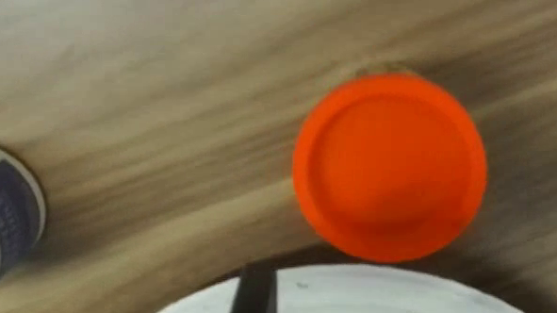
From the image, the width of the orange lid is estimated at 5.0 centimeters.
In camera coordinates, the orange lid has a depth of 18.2 centimeters.
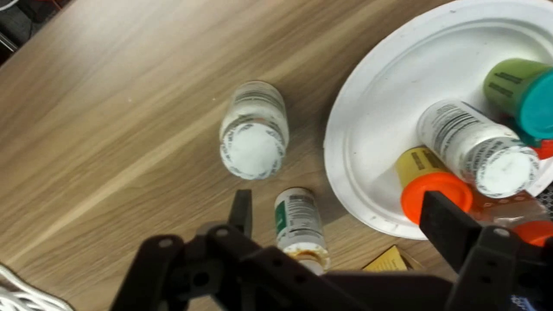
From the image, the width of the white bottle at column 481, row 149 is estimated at 4.2 centimeters.
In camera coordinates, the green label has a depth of 28.5 centimeters.
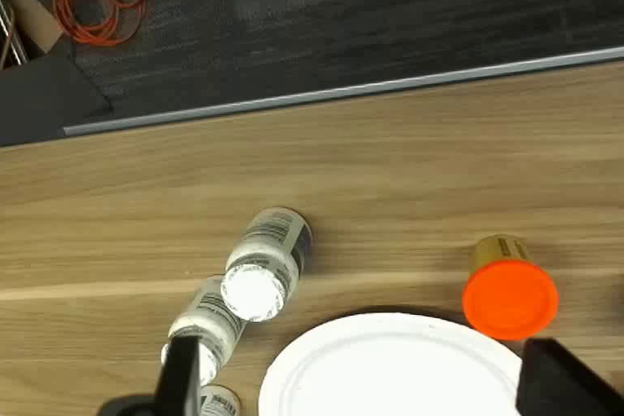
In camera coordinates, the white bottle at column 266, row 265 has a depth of 34.9 centimeters.
